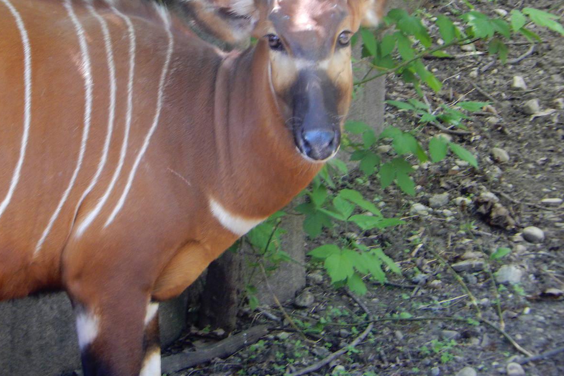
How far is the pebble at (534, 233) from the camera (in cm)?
1370.0
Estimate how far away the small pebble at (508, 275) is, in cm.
1250.0
